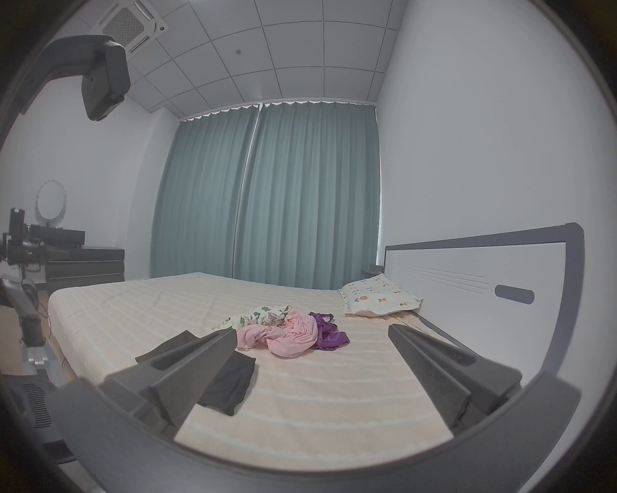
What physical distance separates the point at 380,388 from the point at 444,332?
0.486 m

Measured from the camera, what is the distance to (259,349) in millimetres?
510

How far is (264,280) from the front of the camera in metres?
1.937

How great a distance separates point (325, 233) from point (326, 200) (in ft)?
1.272

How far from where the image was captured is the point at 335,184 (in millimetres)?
1903

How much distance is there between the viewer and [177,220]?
2069 millimetres

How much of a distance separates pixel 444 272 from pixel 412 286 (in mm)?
324

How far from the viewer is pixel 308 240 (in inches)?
75.26

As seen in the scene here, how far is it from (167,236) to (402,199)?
10.042ft

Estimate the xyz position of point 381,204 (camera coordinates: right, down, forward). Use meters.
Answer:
(0.853, -0.493, 1.802)

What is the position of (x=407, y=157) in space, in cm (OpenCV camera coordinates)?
(80.6, -72.1, 112.4)

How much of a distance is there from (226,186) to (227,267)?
1.055 m

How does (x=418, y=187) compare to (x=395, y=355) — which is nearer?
(x=395, y=355)

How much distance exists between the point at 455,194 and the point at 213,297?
1.473 metres

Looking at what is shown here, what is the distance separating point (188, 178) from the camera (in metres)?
2.070

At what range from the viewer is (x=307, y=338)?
1.759 feet

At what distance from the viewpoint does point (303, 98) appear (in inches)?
75.70

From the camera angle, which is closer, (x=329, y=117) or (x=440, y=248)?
(x=440, y=248)

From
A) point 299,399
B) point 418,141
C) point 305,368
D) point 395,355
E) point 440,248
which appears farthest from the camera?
point 418,141

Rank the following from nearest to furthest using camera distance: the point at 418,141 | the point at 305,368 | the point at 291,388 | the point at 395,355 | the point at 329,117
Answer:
the point at 291,388 < the point at 305,368 < the point at 395,355 < the point at 418,141 < the point at 329,117

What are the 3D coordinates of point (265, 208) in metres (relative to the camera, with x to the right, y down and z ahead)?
(-0.509, -0.462, 1.958)

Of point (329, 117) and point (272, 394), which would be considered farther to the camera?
point (329, 117)

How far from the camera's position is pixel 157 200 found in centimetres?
210.4
